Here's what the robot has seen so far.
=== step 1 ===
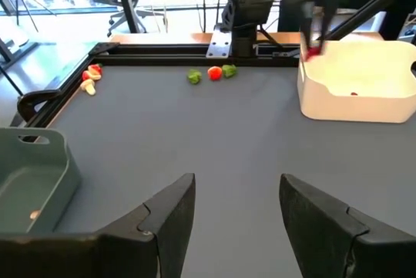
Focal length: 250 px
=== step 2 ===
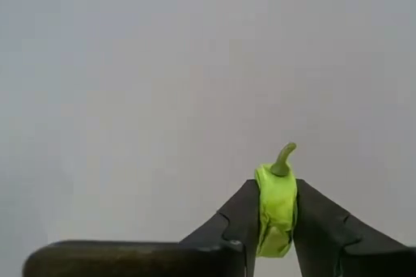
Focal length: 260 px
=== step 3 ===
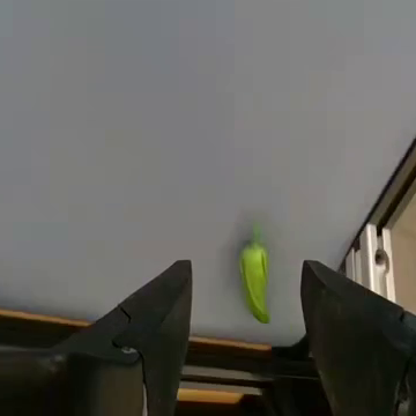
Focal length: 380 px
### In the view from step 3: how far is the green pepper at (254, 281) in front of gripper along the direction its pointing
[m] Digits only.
0.087

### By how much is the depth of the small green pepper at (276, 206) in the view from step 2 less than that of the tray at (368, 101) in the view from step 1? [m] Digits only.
0.300

